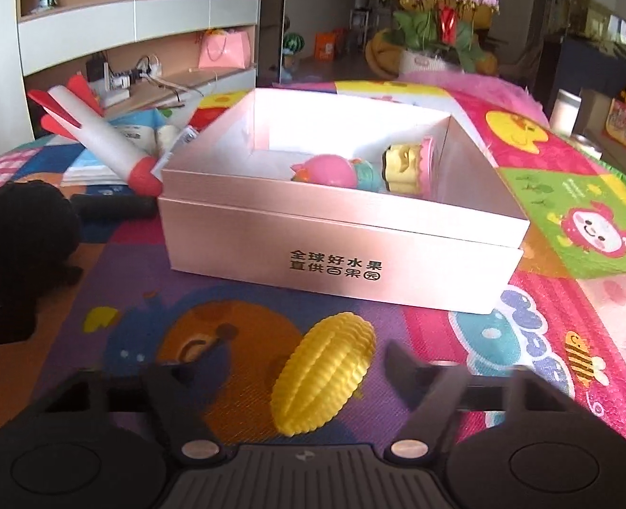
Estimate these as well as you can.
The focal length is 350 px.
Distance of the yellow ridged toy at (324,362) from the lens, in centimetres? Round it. 14 cm.
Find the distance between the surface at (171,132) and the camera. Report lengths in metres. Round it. 0.30 m.
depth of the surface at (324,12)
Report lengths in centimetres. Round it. 370 cm.
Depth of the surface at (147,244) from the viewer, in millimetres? 226 mm.
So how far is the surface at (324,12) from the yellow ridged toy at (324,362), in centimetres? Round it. 471 cm.
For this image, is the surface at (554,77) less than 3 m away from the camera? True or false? True.
